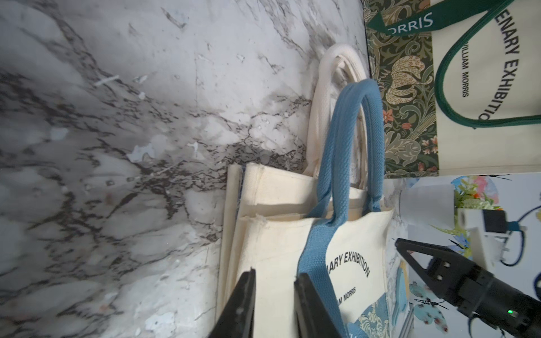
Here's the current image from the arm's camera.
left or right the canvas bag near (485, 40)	right
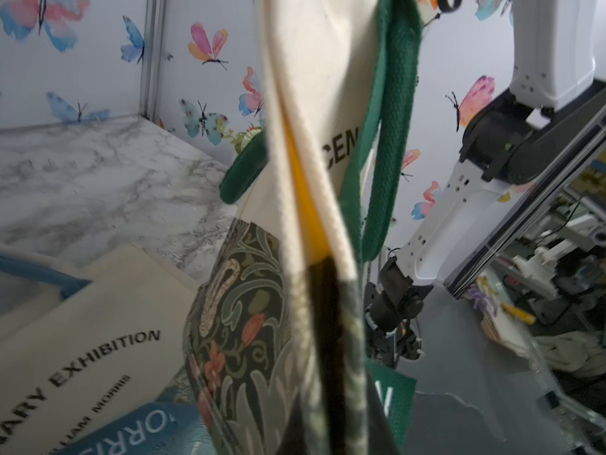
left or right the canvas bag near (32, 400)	left
